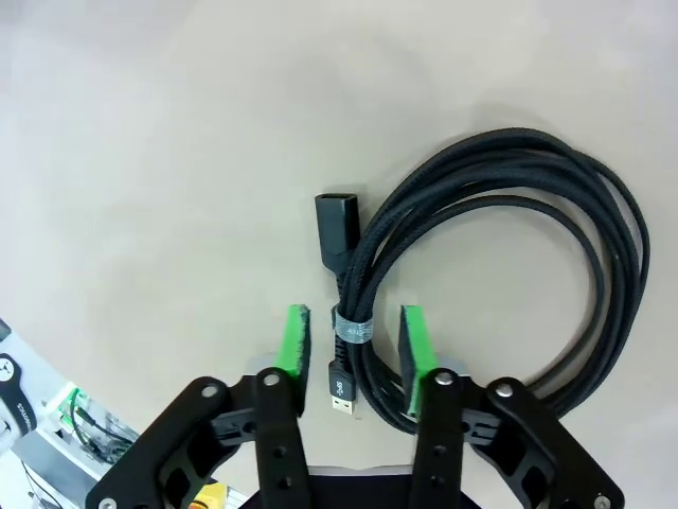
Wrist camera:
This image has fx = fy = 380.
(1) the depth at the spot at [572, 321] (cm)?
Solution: Around 15.7 centimetres.
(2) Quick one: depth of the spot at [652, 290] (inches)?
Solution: 5.6 inches.
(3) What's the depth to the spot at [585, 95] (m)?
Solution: It's about 0.120 metres away.
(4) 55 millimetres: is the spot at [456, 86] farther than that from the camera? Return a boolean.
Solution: True
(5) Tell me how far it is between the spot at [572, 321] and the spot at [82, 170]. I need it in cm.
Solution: They're about 27.0 centimetres apart.
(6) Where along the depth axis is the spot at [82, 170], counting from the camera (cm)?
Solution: That's 18.0 centimetres.
